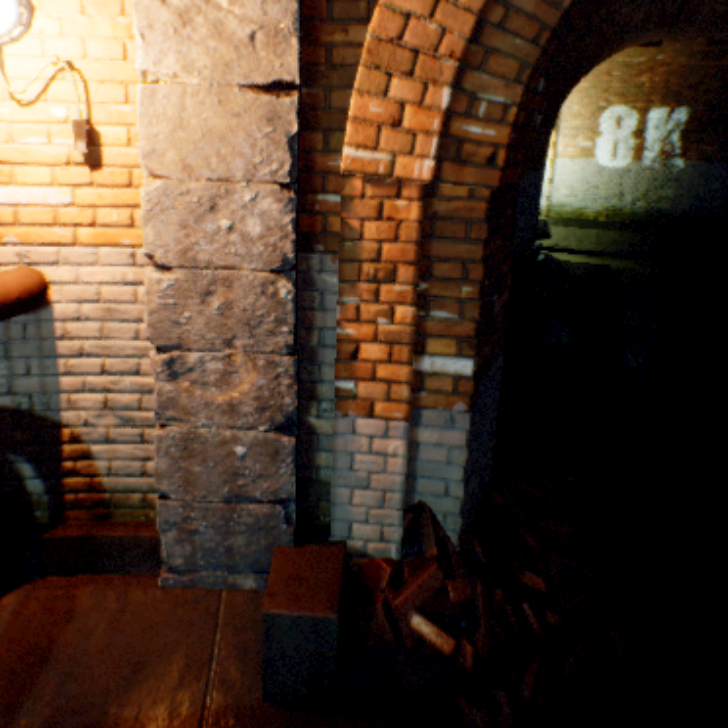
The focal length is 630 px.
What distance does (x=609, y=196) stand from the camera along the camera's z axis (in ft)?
54.0

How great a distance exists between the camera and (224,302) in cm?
273

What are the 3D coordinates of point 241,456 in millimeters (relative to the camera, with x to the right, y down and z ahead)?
(-585, 419, 3013)

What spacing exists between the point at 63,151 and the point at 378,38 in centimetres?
148

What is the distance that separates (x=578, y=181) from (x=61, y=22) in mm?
16150

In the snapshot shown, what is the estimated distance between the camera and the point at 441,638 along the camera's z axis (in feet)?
10.6

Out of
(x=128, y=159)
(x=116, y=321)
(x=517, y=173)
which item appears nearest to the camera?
(x=128, y=159)

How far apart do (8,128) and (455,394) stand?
2381mm

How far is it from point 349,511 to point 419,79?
2044mm

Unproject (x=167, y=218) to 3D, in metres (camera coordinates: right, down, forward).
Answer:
(-0.85, -0.63, 2.59)

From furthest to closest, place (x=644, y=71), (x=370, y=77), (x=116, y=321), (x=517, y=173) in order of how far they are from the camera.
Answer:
1. (x=644, y=71)
2. (x=517, y=173)
3. (x=116, y=321)
4. (x=370, y=77)

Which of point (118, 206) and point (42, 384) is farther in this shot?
point (42, 384)

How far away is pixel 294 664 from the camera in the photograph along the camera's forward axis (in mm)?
2907

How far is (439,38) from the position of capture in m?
2.38

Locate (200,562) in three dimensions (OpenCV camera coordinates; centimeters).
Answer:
(-82, 96, 322)

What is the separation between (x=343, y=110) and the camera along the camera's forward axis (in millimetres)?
2621

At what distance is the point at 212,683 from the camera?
3015mm

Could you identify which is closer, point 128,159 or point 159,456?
point 128,159

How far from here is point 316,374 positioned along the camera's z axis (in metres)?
3.08

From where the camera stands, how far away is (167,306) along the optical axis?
2.73 m

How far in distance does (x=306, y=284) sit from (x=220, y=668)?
1.80m

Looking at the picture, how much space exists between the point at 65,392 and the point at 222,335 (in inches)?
35.4

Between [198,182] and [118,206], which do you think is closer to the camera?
[198,182]
